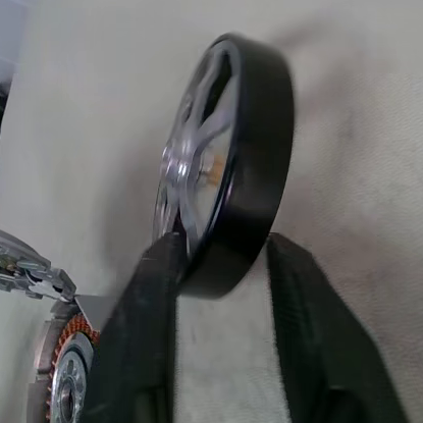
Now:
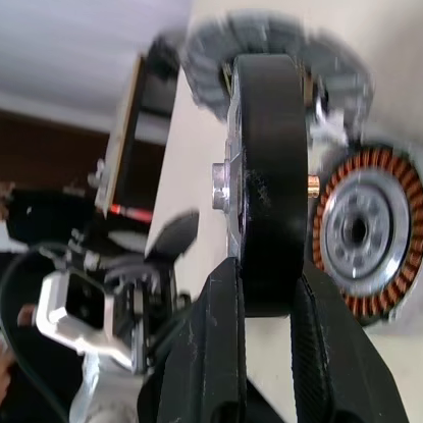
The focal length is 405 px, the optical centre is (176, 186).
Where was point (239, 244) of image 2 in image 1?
on the gripper
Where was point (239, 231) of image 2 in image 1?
on the gripper
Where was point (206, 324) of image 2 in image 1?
on the gripper
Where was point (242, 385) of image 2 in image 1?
on the gripper
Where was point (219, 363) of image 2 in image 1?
on the gripper
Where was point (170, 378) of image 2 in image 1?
on the gripper
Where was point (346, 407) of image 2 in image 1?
on the gripper
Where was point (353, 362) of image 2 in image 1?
on the gripper
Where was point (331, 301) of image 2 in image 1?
on the gripper
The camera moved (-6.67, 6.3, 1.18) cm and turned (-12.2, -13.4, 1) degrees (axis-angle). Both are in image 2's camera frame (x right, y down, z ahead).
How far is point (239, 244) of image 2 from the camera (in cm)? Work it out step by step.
Match in image 1: it moves with the camera, so can't triangulate
Depth by eye ≈ 8.5 cm
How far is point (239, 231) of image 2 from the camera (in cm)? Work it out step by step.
Match in image 1: it moves with the camera, so can't triangulate
Depth by eye ≈ 8.4 cm
